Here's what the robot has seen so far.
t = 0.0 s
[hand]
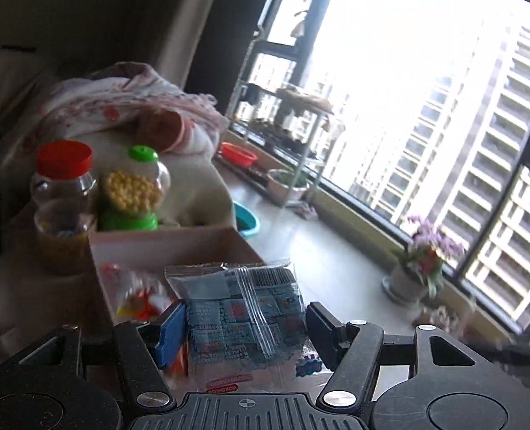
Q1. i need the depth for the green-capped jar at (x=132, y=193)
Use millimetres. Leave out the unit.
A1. 361

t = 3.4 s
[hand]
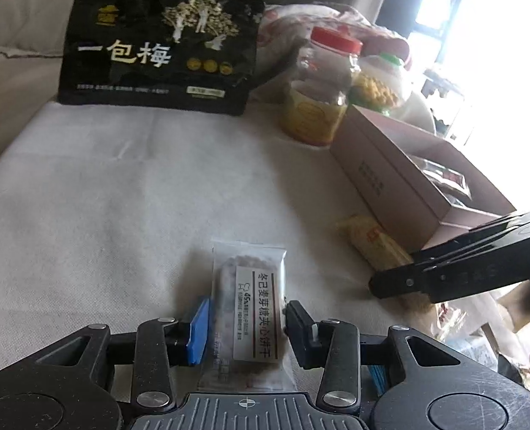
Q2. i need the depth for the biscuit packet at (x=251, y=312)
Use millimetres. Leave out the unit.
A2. 145

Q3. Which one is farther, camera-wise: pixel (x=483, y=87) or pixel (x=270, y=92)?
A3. pixel (x=483, y=87)

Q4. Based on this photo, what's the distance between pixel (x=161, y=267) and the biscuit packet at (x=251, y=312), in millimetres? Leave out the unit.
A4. 67

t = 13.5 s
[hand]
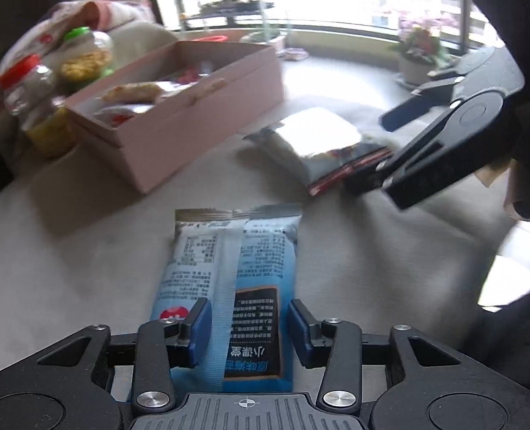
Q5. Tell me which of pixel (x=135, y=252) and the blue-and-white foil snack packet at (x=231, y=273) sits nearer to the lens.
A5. blue-and-white foil snack packet at (x=231, y=273)

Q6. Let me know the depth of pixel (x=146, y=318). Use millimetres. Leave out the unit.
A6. 180

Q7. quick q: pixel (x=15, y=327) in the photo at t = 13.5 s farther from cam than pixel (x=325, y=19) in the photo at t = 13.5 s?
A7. No.

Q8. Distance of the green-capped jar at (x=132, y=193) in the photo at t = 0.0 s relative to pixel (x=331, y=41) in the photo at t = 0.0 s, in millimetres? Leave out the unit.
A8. 2809

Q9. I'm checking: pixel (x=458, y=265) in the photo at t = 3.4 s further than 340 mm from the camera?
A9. No.

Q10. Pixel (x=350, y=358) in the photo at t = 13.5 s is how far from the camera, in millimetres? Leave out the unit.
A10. 76

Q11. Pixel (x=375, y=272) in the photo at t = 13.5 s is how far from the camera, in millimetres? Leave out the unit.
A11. 180

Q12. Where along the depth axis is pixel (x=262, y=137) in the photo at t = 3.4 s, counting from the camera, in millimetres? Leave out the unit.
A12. 372

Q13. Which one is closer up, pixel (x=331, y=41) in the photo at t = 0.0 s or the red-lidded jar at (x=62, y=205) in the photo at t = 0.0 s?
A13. red-lidded jar at (x=62, y=205) in the photo at t = 0.0 s

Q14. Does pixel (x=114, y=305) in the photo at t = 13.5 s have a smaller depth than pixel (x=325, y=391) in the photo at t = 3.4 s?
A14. No.

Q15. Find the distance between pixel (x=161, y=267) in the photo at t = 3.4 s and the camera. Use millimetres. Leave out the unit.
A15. 180

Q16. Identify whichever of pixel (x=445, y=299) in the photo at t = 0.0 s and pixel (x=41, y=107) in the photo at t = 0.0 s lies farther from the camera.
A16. pixel (x=445, y=299) in the photo at t = 0.0 s

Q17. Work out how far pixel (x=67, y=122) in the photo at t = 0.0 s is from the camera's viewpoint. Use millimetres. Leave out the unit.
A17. 382

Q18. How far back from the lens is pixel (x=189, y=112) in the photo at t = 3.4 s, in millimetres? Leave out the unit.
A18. 370

